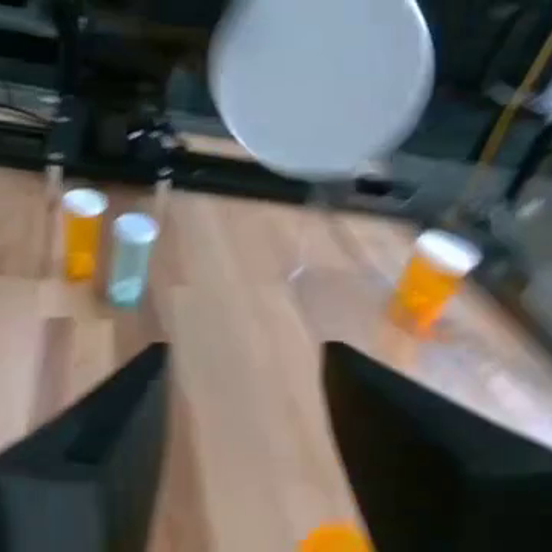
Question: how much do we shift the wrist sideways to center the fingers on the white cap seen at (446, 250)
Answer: 172 millimeters right

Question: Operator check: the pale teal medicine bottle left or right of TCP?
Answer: left

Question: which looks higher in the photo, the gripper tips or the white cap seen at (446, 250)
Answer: the white cap seen at (446, 250)

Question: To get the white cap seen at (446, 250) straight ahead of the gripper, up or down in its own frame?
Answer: down

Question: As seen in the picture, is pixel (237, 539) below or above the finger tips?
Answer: below

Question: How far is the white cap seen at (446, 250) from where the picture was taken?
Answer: 380 millimeters

